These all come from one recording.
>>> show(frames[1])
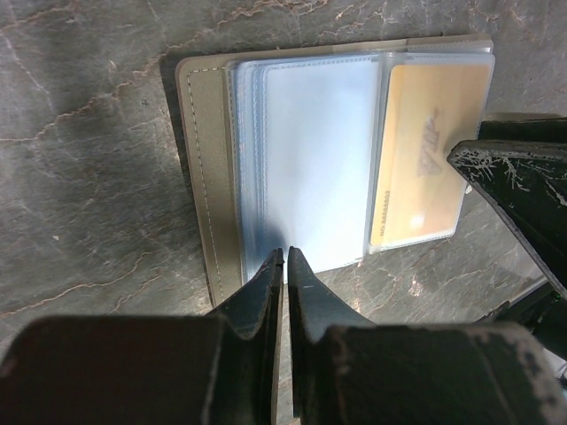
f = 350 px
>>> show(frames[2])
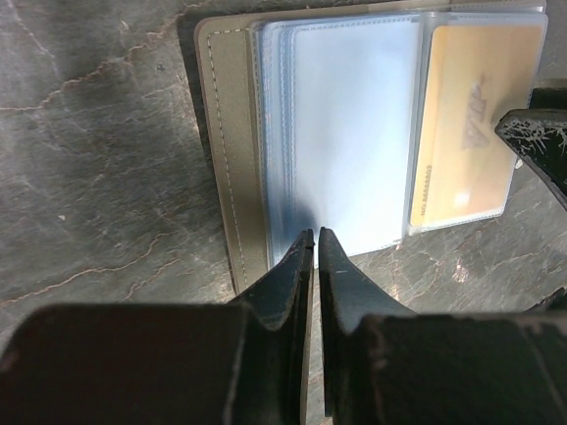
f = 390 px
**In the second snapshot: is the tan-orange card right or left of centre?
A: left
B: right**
B

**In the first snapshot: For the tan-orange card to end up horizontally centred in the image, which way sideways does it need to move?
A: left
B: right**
A

